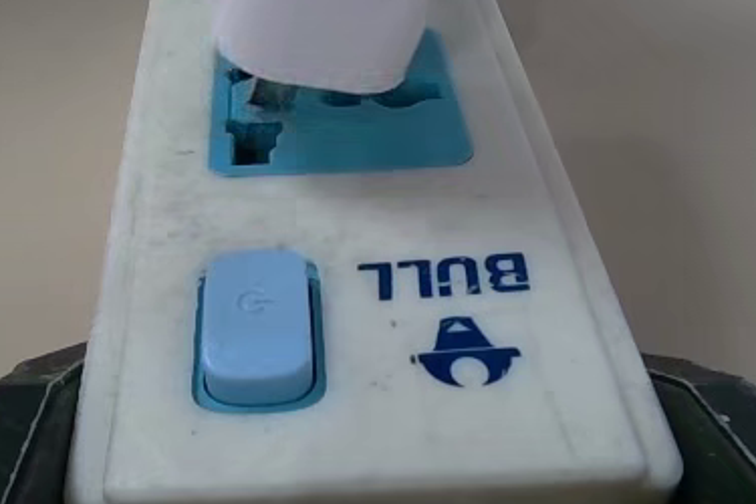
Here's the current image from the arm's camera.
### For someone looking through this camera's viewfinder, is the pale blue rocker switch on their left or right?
left

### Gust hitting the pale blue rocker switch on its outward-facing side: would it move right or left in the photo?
right

